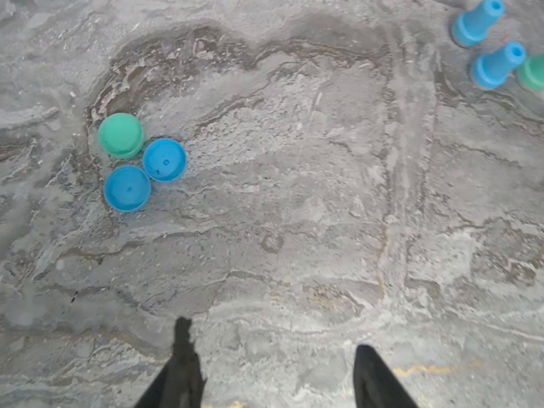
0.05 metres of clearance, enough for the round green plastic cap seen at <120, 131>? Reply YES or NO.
YES
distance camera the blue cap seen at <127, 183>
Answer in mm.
Roughly 211 millimetres
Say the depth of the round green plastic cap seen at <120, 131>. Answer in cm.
Roughly 22 centimetres
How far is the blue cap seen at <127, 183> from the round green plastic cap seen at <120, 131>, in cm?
Roughly 3 centimetres
